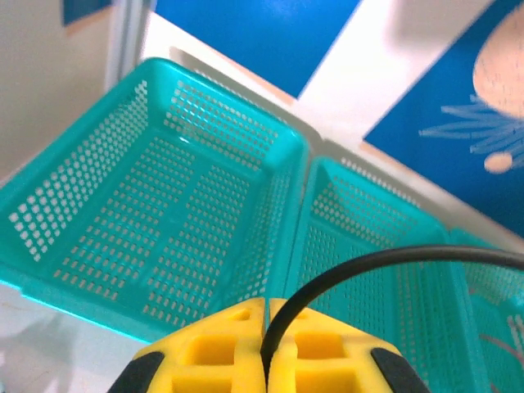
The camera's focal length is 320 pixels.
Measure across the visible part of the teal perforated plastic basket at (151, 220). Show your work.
Physical size ≈ 26.2 cm
Opposite edges: (39, 156), (290, 252)
Size in the image = √((290 - 39)² + (252 - 156)²) = 269 px
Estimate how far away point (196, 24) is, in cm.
47.0
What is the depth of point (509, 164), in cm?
48.7
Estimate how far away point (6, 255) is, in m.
0.262
